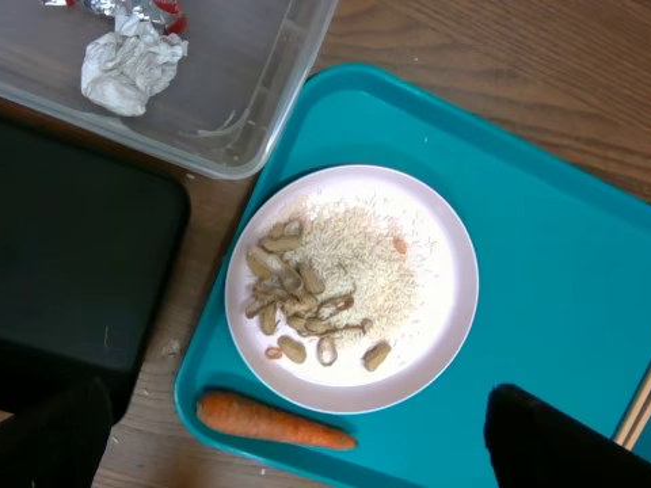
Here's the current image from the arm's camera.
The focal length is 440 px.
**Question:** Would the hand remain short of the chopstick at x=646, y=387 following a 9 cm forward move along its axis? Yes or no?
**Answer:** Yes.

**Question:** Is the chopstick at x=646, y=387 left or right of the gripper, and by how much in cm?
**Answer:** Right: 30.1 cm.

